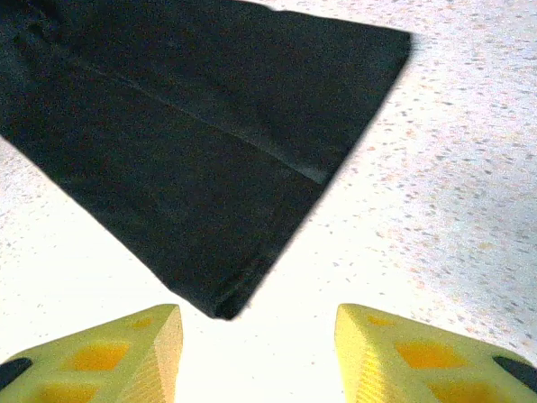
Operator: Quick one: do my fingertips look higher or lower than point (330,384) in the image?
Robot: higher
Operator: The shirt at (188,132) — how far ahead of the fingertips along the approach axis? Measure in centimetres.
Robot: 22.8
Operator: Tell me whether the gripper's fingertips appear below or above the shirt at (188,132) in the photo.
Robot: below
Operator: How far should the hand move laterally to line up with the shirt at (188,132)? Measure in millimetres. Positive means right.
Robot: -58
